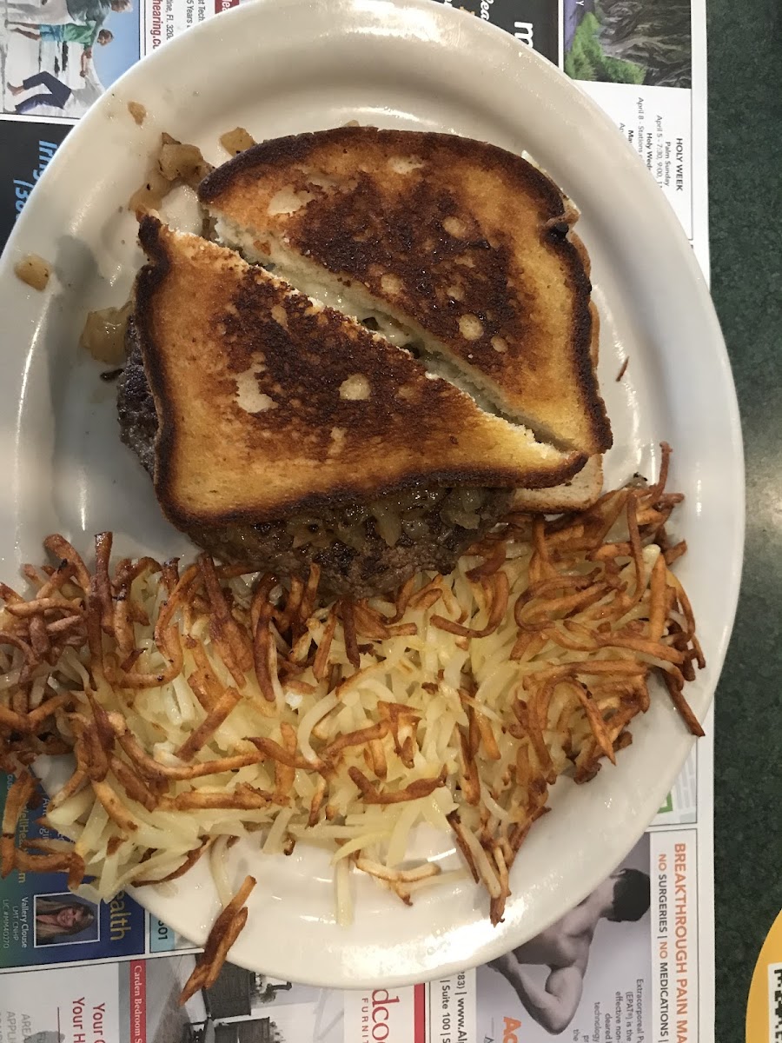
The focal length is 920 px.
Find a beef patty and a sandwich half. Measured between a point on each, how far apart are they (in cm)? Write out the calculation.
Beef patty: at (333, 531), depth ≈ 28.6 cm
Sandwich half: at (307, 427), depth ≈ 28.1 cm
Gap in the image plane ≈ 3.3 cm
Depth gap = 28.6 - 28.1 = 0.5 cm
Straight-line distance = √(gap in the image plane² + depth gap²) = √(3.3² + 0.5²) = 3.3 cm
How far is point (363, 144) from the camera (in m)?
0.29
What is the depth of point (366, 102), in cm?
31.3
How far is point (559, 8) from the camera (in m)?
0.34
